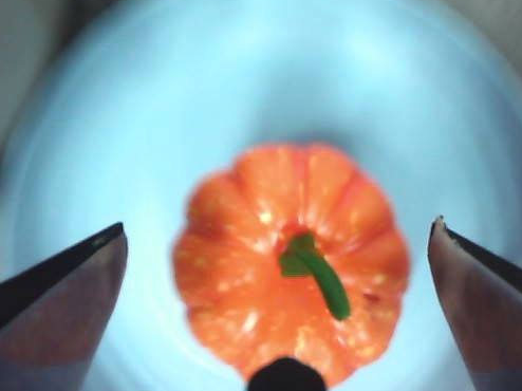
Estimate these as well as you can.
alignment offset from the gripper's centerline to the blue plate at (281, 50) (m; count right and down as positive): (0.001, -0.036)
alignment offset from the gripper's centerline to the orange-red pumpkin (m; positive means right and down): (0.004, 0.014)
forward distance from the gripper tips along the tool axis to the blue plate (m): 0.087
